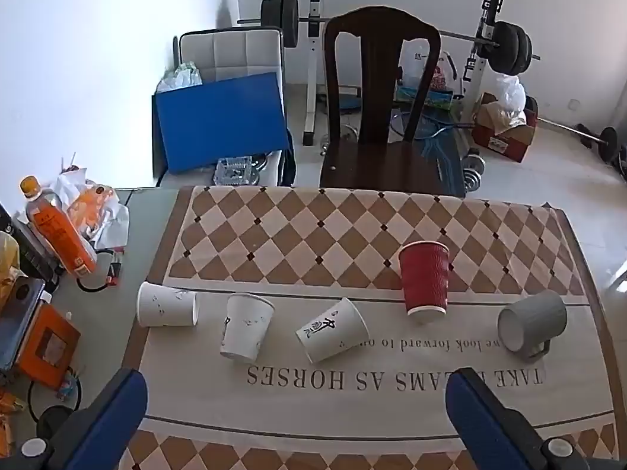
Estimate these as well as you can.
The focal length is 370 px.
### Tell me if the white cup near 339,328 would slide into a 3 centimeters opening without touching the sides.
No.

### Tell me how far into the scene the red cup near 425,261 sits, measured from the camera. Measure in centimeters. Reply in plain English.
The camera sees the red cup near 425,261 at a depth of 54.8 centimeters.

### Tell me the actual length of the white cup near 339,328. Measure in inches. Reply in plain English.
Lengthwise, the white cup near 339,328 comes in at around 3.6 inches.

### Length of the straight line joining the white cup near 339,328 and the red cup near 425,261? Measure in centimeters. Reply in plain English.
The estimated distance from the red cup near 425,261 to the white cup near 339,328 is 17.7 centimeters.

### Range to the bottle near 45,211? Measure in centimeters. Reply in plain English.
The bottle near 45,211 lies at roughly 49.2 centimeters from the camera.

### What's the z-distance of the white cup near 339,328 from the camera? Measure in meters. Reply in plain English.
In this image, the depth of the white cup near 339,328 is roughly 0.503 meters.

